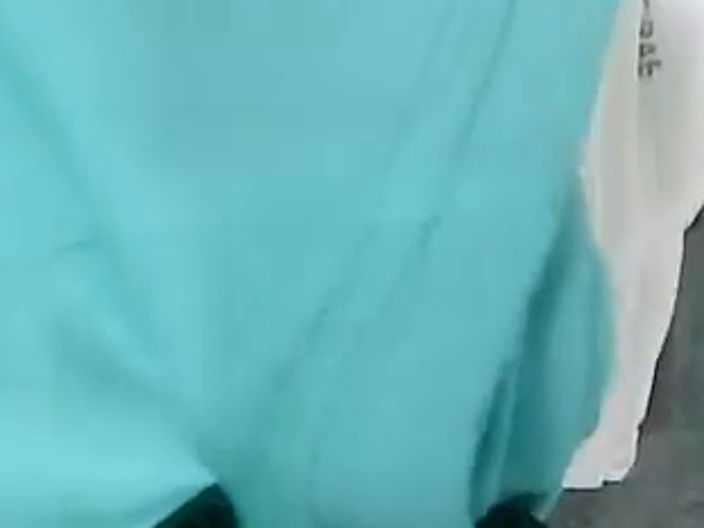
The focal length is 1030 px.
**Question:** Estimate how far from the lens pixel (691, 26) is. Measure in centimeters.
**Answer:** Pixel (691, 26) sits about 16.2 centimeters away.

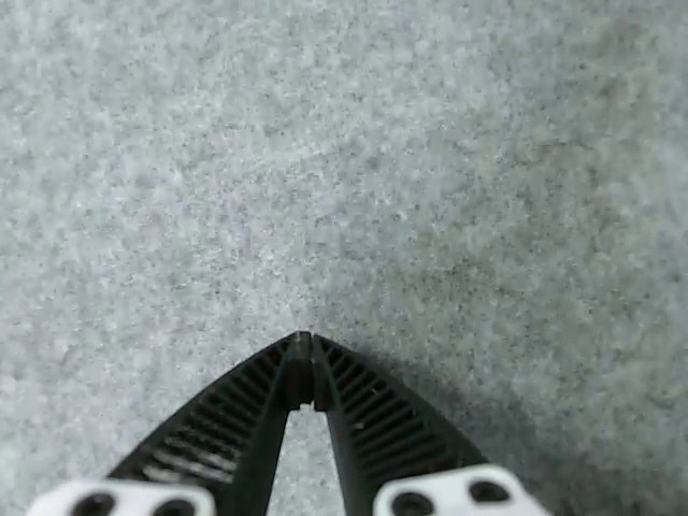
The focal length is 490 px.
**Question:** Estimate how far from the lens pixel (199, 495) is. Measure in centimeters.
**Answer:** Pixel (199, 495) sits about 7.2 centimeters away.

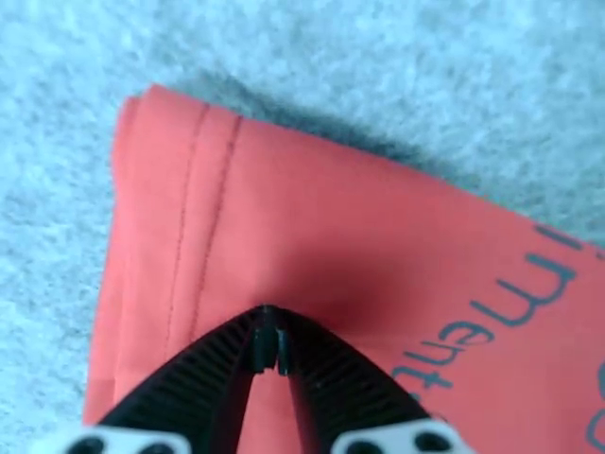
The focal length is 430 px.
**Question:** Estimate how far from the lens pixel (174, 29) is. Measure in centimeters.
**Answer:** Pixel (174, 29) sits about 10.5 centimeters away.

